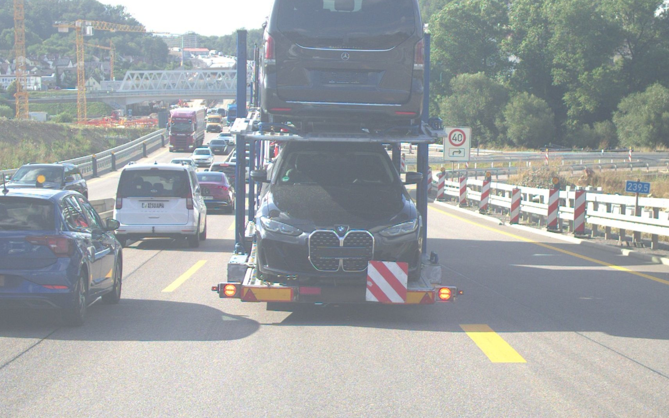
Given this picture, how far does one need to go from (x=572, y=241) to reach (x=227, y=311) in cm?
1813

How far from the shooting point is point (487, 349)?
40.3 feet

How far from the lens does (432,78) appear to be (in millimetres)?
14617

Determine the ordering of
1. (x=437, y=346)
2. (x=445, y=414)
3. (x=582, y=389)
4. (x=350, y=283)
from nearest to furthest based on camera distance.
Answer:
(x=445, y=414)
(x=582, y=389)
(x=437, y=346)
(x=350, y=283)

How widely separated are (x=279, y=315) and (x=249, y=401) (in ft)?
16.9

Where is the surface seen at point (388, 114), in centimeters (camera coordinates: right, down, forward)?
(58, -102, 1452)

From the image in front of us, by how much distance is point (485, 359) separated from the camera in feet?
38.3

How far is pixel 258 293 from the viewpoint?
14.1 meters

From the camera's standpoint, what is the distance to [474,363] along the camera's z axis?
1141cm

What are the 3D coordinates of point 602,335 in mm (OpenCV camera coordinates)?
(2695, 1262, 13473)

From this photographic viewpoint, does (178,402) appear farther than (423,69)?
No

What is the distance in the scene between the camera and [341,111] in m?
14.6

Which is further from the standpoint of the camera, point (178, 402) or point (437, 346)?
point (437, 346)

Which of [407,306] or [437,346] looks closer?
[437,346]

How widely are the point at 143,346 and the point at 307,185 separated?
123 inches

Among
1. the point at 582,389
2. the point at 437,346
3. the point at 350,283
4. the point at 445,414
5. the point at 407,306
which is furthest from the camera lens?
the point at 350,283

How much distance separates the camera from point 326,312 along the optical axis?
15.7 metres

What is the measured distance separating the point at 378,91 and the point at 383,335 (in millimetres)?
2710

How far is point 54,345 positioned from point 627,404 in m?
5.63

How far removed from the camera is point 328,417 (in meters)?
8.83

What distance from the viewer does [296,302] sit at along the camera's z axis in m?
14.2

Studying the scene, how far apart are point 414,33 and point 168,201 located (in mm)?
14168

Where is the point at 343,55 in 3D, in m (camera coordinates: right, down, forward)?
(0.10, -1.65, 14.48)
